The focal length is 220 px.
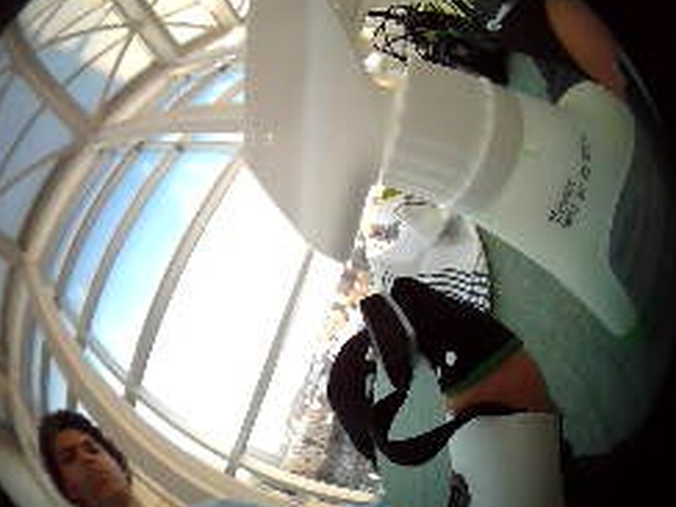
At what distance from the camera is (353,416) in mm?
703

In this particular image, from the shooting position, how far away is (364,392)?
30.89 inches

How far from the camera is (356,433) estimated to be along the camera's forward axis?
641mm

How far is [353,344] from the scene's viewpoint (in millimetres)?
960

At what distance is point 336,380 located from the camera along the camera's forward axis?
2.763 feet

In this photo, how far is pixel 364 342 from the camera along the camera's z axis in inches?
37.74

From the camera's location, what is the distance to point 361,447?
587 mm
